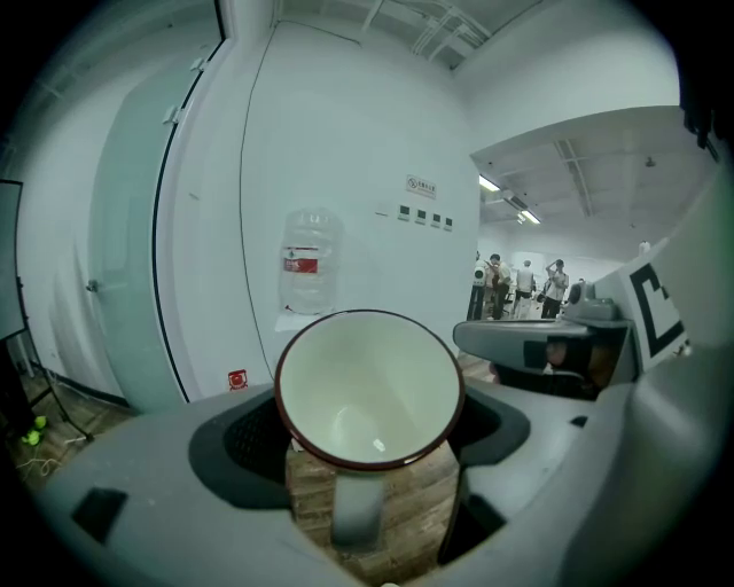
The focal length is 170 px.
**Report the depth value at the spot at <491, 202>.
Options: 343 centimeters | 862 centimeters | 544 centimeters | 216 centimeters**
343 centimeters

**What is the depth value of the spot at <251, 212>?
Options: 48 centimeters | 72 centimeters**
72 centimeters

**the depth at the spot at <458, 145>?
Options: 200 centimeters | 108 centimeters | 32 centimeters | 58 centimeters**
108 centimeters

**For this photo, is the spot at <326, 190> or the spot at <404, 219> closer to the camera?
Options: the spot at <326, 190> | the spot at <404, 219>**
the spot at <326, 190>

